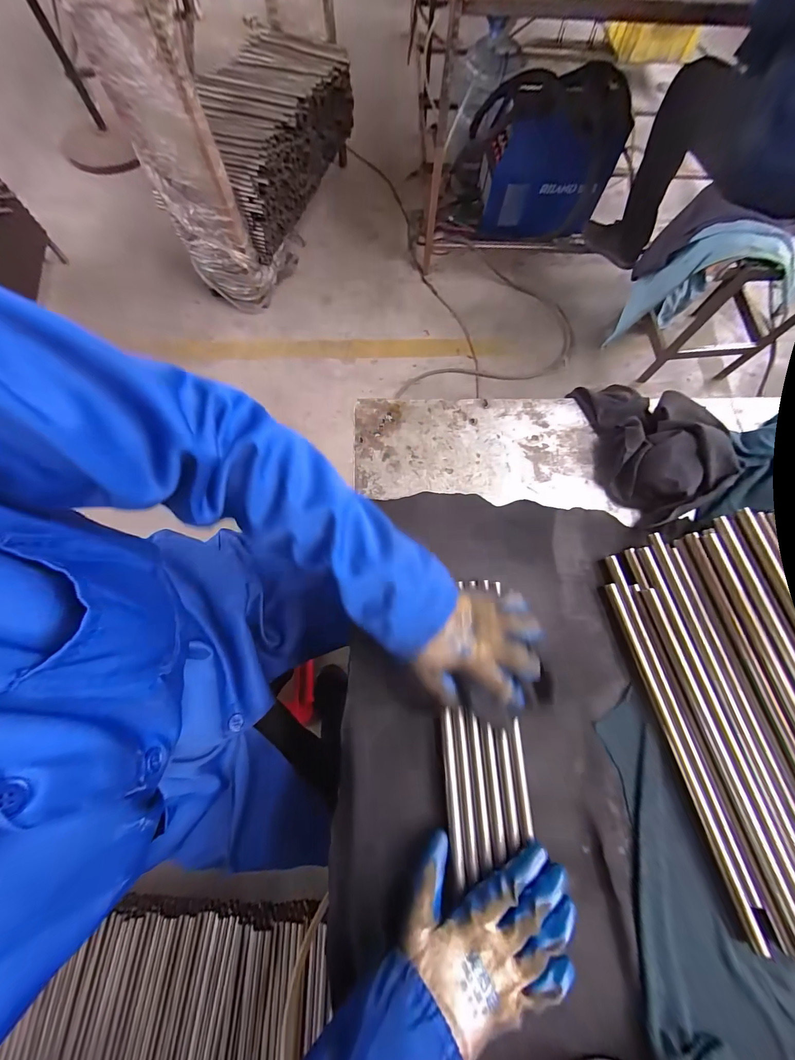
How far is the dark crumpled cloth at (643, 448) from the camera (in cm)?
44.7
